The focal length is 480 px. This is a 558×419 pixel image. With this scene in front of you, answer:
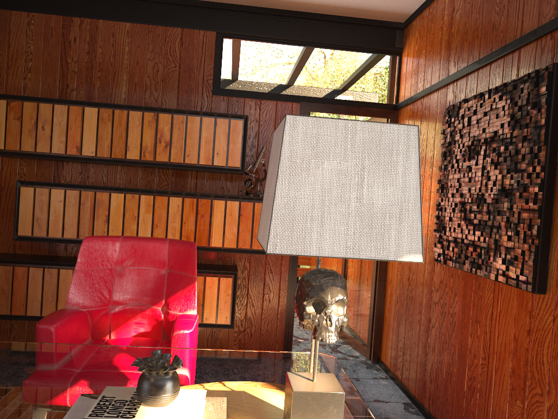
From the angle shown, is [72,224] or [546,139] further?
[72,224]

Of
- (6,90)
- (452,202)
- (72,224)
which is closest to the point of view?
(452,202)

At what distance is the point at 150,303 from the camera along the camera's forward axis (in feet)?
7.94

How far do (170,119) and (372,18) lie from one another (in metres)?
1.68

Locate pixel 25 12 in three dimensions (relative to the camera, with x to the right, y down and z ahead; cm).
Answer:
(-176, -137, 336)

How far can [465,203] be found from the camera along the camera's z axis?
95.0 inches

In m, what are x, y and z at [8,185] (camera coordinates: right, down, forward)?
(-1.89, -0.17, 3.38)

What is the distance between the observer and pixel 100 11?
341 centimetres

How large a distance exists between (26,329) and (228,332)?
143cm

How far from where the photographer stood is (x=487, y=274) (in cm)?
213

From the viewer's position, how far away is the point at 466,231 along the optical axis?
2.36 meters

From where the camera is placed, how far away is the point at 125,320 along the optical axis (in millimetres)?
2423

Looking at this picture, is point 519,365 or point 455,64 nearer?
point 519,365

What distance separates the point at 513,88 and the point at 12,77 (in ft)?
10.4

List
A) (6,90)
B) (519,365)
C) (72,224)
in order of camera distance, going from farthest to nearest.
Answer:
(6,90) → (72,224) → (519,365)

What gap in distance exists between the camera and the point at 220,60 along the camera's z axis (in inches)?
138

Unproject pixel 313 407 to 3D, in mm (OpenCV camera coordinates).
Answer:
(77, 444, 1082)

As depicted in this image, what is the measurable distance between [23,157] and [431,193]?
2664 millimetres

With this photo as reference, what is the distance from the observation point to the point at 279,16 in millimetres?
3540

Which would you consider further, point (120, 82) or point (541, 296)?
point (120, 82)

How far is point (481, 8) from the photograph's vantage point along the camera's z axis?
248 cm

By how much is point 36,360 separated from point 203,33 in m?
2.64

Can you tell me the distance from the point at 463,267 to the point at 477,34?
1204mm
